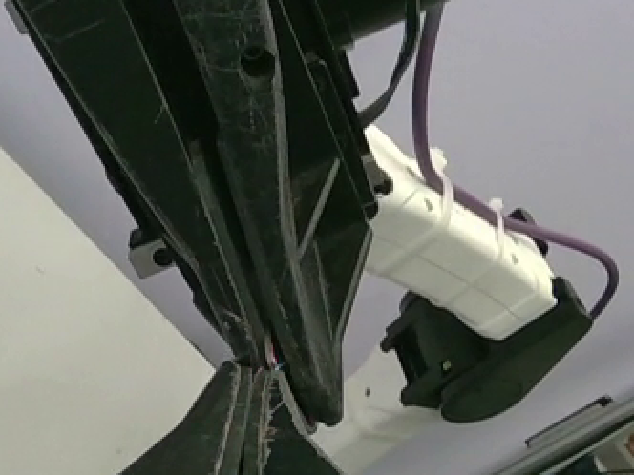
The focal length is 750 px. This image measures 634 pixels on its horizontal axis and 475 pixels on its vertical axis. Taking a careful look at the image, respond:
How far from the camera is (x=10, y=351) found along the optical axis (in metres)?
0.713

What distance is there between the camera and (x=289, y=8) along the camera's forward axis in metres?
0.210

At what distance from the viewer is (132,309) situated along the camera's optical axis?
892mm

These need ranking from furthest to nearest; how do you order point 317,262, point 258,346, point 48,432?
point 48,432, point 317,262, point 258,346

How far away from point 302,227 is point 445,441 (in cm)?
82.2

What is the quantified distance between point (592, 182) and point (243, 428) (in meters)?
0.779

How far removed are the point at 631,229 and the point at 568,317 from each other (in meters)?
0.412

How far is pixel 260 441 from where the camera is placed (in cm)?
9.9

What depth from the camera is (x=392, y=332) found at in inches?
21.50

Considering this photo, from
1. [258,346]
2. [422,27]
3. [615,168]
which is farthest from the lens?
[615,168]

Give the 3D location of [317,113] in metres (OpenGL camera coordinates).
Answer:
(0.000, 0.033, -0.203)

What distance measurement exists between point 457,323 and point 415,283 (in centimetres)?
10.2

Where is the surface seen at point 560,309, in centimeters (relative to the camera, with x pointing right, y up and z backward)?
(14.7, -4.5, -46.1)

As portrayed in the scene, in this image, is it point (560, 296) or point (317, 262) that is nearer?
point (317, 262)

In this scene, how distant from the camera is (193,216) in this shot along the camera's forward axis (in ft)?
0.544

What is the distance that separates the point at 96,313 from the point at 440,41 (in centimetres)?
47.8

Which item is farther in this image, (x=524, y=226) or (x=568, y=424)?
(x=568, y=424)

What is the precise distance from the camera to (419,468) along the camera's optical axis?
0.965 metres

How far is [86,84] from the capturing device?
17.4 centimetres

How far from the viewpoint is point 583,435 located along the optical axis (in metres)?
0.867

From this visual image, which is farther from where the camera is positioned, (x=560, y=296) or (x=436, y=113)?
(x=436, y=113)

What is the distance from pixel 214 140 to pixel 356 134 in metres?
0.055

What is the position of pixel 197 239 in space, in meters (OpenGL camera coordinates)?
(-0.026, -0.001, -0.164)
